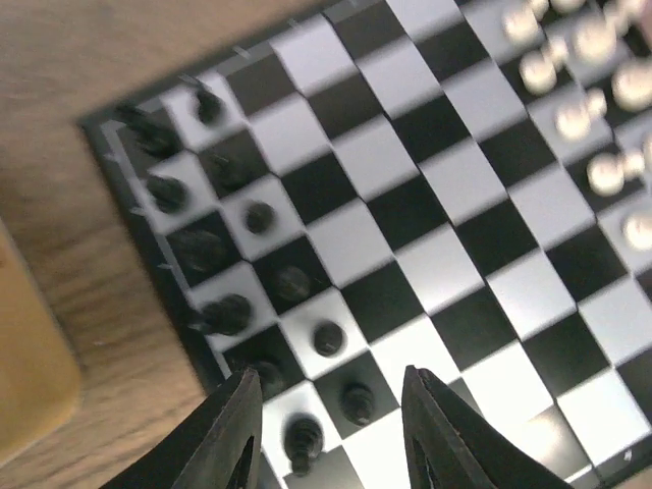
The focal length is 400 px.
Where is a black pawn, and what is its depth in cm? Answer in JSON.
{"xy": [356, 401], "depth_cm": 18.2}
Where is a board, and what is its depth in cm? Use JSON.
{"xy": [438, 204], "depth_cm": 19.5}
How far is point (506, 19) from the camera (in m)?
0.206
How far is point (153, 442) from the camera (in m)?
0.197
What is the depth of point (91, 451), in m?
0.197
